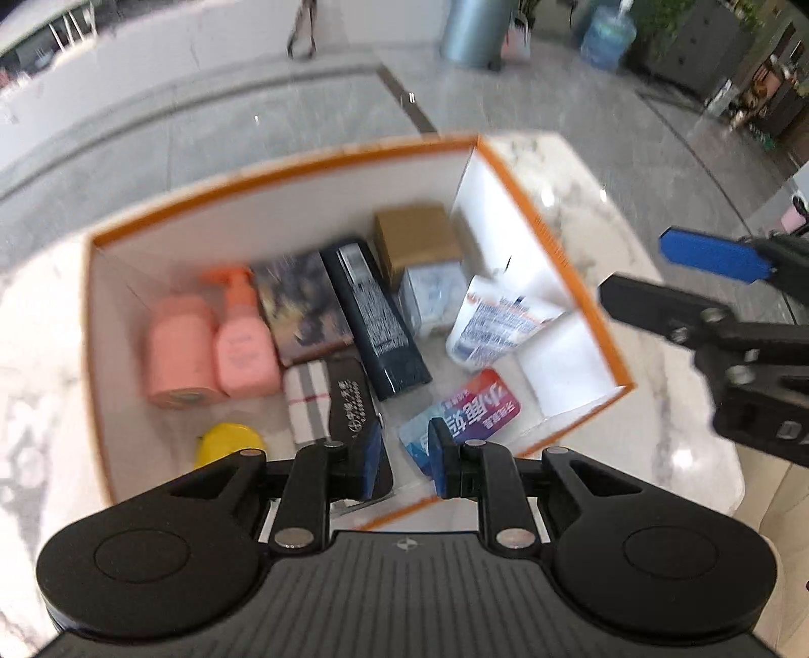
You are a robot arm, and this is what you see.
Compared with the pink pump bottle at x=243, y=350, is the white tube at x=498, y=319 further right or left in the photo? right
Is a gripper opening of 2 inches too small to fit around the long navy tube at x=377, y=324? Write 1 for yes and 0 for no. 0
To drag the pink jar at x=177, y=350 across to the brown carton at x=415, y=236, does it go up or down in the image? up
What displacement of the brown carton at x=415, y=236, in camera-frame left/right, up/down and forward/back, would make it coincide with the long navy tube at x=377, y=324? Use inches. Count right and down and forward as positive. (-0.9, 2.4, -0.5)
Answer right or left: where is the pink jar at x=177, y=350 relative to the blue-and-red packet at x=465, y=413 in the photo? left
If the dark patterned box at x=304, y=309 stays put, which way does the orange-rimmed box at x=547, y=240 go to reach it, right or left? left
